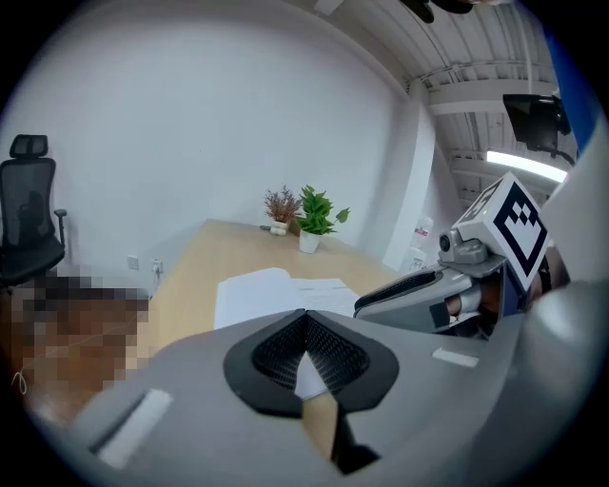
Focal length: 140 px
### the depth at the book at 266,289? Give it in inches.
12.0 inches

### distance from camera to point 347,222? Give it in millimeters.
1303 millimeters

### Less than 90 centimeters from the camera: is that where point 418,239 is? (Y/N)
N

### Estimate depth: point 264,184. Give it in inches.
34.7 inches

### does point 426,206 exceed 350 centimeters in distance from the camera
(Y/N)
N

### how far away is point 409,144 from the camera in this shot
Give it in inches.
45.0 inches

